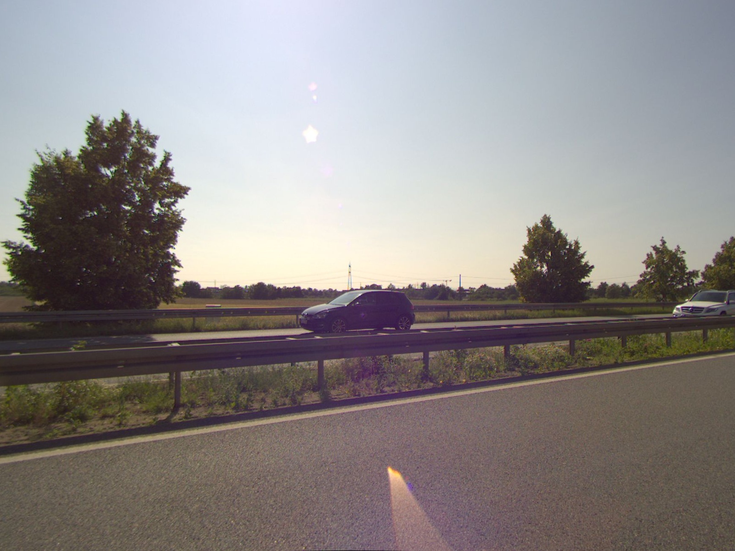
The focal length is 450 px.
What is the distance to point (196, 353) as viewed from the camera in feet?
17.8

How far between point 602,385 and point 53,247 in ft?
55.1

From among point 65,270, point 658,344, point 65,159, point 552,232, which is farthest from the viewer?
point 552,232

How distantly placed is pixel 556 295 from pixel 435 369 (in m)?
27.0

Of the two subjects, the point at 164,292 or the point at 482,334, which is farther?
the point at 164,292

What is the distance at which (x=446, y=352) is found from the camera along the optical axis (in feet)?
28.8

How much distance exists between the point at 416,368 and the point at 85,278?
14027 millimetres

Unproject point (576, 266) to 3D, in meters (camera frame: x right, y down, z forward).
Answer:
(14.43, -0.59, 31.67)

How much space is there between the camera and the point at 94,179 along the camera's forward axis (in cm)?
1575

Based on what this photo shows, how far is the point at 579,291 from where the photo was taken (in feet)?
108

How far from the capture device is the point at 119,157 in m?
17.0

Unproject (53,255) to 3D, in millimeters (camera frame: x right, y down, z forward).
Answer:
(-10944, -682, 15485)

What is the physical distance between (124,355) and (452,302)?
18.9m

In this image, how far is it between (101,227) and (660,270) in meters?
42.6

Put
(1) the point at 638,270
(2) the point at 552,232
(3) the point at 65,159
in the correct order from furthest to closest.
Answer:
(1) the point at 638,270 > (2) the point at 552,232 > (3) the point at 65,159

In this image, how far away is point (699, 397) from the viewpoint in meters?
6.11

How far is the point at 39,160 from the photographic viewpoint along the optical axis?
54.6 feet

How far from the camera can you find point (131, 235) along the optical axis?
659 inches

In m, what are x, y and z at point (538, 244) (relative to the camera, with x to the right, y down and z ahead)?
(12.23, -2.10, 32.67)

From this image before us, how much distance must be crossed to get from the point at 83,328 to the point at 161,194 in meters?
6.02

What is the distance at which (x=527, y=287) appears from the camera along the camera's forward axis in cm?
3318

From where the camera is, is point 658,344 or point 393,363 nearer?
point 393,363

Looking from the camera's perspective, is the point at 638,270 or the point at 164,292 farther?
the point at 638,270
